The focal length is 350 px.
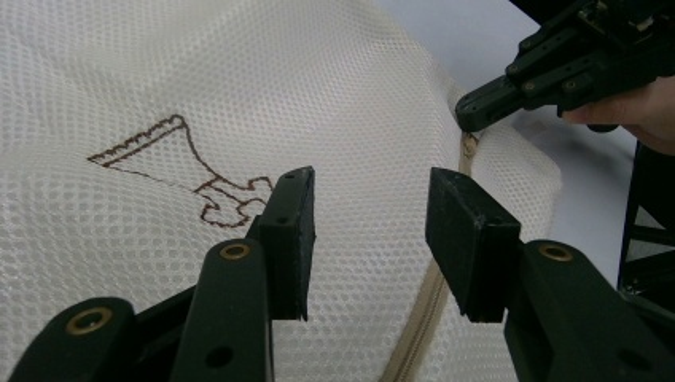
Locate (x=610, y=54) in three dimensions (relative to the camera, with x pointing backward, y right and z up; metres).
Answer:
(-0.216, 0.174, 0.086)

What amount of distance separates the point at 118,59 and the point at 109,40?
0.047 ft

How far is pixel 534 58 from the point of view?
9.29 inches

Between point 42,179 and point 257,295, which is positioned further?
point 42,179

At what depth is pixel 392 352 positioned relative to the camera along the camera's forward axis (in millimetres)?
157

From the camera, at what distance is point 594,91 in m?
0.220

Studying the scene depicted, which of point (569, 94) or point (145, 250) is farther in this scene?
point (569, 94)

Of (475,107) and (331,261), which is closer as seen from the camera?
(331,261)

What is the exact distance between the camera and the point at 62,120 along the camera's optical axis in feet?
0.527

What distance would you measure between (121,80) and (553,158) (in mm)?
304

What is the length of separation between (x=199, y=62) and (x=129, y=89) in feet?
0.129

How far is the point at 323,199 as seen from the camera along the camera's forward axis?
18.6 cm

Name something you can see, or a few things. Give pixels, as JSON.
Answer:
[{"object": "mesh bag", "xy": [239, 78]}]

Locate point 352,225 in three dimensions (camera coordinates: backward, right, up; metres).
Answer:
(-0.184, 0.009, -0.019)

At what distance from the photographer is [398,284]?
6.79 inches

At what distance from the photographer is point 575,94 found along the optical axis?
219 millimetres

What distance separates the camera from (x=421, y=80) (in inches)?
10.24

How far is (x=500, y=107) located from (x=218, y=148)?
0.186m
